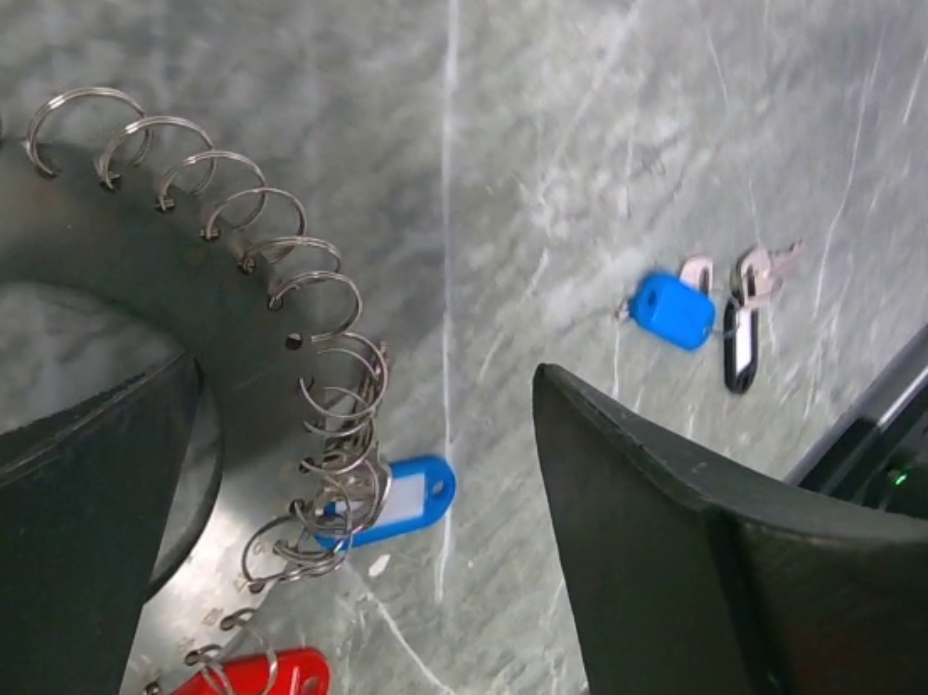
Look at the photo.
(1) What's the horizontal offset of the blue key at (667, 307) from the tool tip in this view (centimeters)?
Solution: 10.6 cm right.
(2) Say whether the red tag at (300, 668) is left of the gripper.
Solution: Yes.
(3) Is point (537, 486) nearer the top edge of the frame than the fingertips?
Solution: No.
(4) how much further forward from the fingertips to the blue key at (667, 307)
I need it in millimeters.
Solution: 68 mm.
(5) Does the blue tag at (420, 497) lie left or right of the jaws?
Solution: Right.
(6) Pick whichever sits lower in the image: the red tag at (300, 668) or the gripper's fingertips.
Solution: The red tag at (300, 668).
